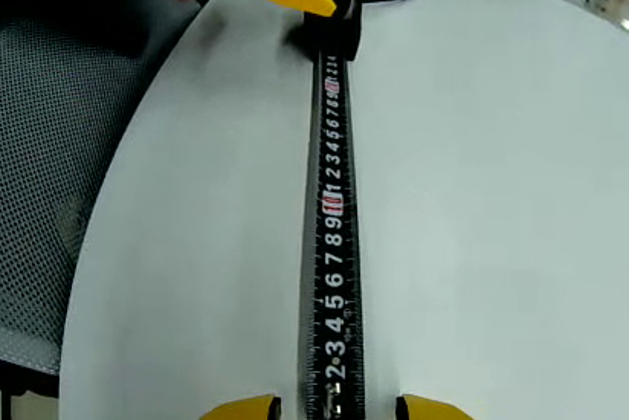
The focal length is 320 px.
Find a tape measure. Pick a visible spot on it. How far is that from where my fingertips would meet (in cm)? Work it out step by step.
Where the fingertips would meet: pixel (347, 384), depth ~ 12.5 cm
Tape measure: pixel (336, 348), depth ~ 13.1 cm
Ahead = object depth - fingertip depth = 13.1 - 12.5 = 0.6 cm
Right of the fingertips ~ -0.5 cm
Down from the fingertips ~ -1.4 cm
Straight-line distance = sqrt(ahead**2 + right**2 + down**2) = sqrt(0.6**2 + (-0.5)**2 + (-1.4)**2) = 1.6 cm
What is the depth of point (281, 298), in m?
0.154
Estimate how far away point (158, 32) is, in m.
0.271
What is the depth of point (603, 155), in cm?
19.3
